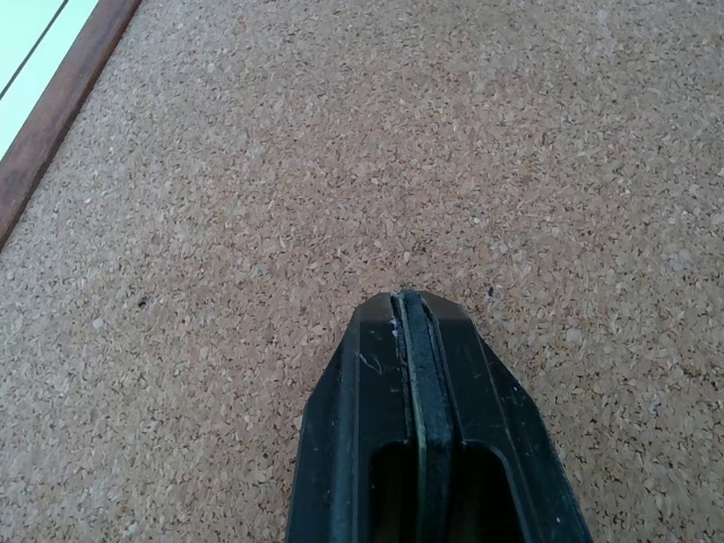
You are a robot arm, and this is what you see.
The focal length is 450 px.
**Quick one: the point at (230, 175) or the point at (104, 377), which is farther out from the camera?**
point at (230, 175)

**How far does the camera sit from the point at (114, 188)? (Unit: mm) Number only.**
138

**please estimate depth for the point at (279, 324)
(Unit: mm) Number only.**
109

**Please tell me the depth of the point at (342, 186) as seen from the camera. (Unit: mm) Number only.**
123

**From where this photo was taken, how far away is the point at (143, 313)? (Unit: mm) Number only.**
116

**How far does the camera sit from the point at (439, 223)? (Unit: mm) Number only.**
114

